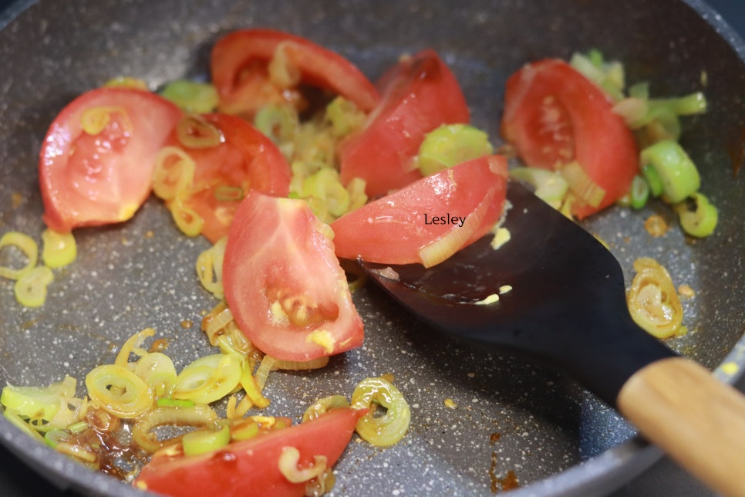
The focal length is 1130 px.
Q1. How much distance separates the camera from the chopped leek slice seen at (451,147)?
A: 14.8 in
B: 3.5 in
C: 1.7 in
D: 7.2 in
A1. A

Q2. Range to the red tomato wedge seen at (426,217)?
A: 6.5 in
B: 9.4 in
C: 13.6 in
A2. C

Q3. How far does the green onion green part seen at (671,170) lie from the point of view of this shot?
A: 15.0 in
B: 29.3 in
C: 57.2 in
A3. A

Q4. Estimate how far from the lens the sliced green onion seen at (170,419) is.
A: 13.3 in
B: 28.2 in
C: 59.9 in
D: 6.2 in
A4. A

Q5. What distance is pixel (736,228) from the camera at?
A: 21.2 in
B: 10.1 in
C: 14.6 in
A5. C

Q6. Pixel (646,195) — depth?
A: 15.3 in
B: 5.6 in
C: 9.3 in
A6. A

